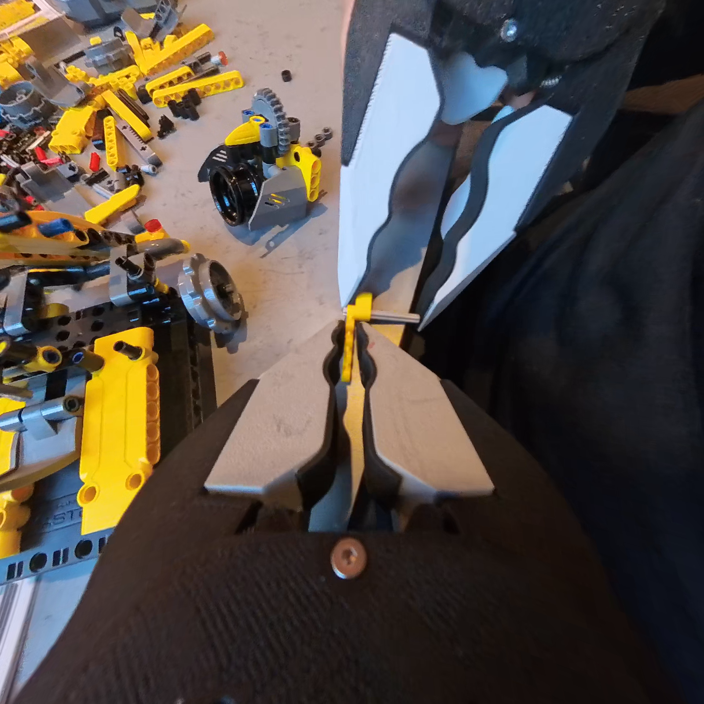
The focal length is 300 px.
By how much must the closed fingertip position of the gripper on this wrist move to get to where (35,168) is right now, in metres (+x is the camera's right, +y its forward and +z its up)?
(-0.199, 0.034, 0.101)

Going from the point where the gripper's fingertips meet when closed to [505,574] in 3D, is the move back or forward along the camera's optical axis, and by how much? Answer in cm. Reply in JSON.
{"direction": "back", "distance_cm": 10.4}

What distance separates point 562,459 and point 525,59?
14.3cm

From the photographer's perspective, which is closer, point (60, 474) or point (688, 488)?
point (688, 488)

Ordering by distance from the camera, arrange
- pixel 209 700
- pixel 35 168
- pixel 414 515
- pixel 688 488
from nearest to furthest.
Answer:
pixel 209 700 < pixel 414 515 < pixel 688 488 < pixel 35 168

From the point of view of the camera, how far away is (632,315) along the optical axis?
4.20 inches

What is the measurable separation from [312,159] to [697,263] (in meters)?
0.165

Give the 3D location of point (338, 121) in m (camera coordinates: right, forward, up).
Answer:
(-0.010, 0.212, 0.165)

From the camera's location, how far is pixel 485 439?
0.076 m

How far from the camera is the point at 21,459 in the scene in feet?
0.350

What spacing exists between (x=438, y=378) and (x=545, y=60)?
11.4 centimetres

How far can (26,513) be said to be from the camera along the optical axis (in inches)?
4.19

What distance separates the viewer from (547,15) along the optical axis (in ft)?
0.300

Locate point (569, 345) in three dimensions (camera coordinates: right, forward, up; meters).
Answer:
(0.090, 0.122, 0.003)

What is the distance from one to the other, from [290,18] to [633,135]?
1.019 feet

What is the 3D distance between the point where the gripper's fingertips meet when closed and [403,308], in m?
0.030

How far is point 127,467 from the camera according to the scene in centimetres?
10.3

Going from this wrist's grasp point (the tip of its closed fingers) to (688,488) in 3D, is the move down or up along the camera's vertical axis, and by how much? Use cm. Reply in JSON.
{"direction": "down", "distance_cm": 5.4}

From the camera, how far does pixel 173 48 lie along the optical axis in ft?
0.815

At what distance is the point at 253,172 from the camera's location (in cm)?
16.2

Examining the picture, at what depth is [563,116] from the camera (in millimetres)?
107

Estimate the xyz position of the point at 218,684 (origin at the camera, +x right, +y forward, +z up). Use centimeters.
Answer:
(-1.7, 3.8, -4.3)

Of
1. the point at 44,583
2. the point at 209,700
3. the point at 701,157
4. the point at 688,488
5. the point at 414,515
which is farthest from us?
the point at 44,583

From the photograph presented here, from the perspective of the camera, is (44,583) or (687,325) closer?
(687,325)

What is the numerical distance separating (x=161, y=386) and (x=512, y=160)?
0.171 m

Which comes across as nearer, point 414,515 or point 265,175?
point 414,515

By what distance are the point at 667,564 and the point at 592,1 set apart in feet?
0.557
